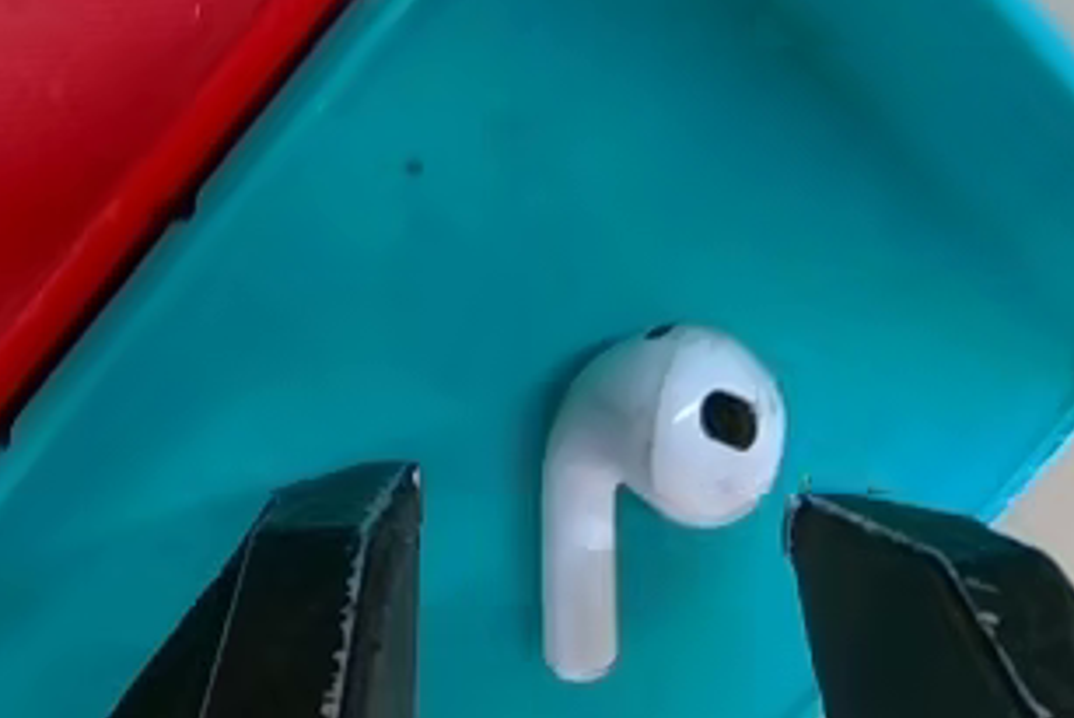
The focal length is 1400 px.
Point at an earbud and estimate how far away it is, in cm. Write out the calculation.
Position in the image: (676, 418)
Edges: (542, 579), (748, 350)
Size in pixels = √((748 - 542)² + (579 - 350)²) = 308 px
Physical size ≈ 2.6 cm
Depth = focal length · physical size / size in pixels = 1400 · 2.6 / 308 = 11.8 cm
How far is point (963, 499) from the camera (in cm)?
13.1
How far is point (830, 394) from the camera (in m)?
0.125
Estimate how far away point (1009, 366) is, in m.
0.130
